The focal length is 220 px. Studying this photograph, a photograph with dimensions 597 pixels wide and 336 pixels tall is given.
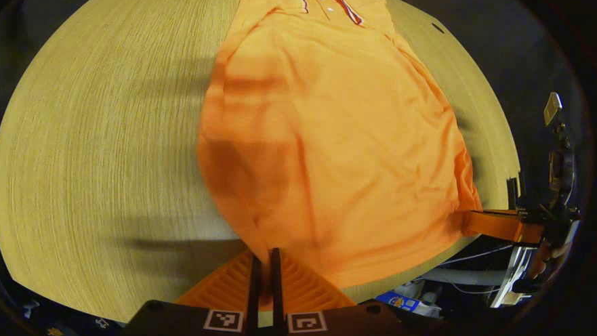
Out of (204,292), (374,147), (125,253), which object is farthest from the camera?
(374,147)

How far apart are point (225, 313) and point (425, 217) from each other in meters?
0.230

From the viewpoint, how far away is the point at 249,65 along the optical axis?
186 mm

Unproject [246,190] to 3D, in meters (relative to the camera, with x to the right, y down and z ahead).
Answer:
(-0.039, 0.020, 0.160)

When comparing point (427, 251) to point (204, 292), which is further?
point (427, 251)

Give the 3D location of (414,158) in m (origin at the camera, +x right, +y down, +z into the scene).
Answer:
(0.134, -0.011, 0.223)

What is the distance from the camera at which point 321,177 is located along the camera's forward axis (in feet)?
0.583

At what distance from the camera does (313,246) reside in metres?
0.163

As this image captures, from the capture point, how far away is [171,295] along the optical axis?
12.8 cm

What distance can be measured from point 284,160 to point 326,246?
0.286ft

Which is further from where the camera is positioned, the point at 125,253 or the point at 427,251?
the point at 427,251

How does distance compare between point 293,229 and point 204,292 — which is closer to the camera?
point 204,292

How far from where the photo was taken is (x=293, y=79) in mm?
196

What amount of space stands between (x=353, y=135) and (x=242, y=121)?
10.4cm

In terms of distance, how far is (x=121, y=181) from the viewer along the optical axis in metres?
0.135

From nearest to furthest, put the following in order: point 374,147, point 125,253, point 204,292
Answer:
point 204,292
point 125,253
point 374,147

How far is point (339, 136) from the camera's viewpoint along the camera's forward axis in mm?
196

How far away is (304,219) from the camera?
6.48 inches

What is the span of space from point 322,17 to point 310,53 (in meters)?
0.114

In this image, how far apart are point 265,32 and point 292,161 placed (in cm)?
17.8

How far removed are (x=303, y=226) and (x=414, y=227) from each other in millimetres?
133

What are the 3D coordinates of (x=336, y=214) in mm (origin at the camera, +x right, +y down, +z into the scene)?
(32, 43, 173)

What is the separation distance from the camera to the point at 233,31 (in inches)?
7.73
